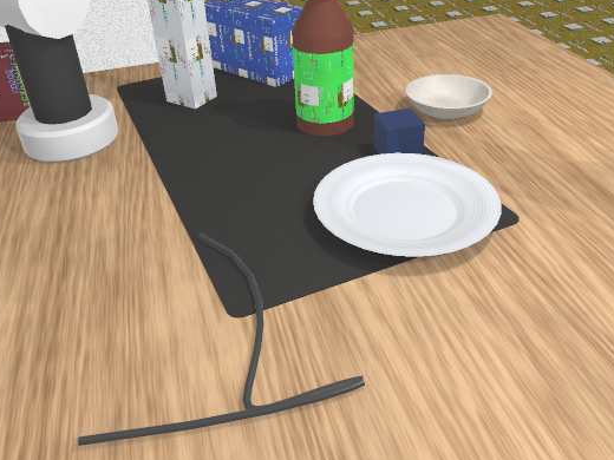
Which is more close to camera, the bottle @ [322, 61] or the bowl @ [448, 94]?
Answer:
bottle
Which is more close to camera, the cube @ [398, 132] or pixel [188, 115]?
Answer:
cube @ [398, 132]
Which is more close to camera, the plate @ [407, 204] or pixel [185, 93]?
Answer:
plate @ [407, 204]
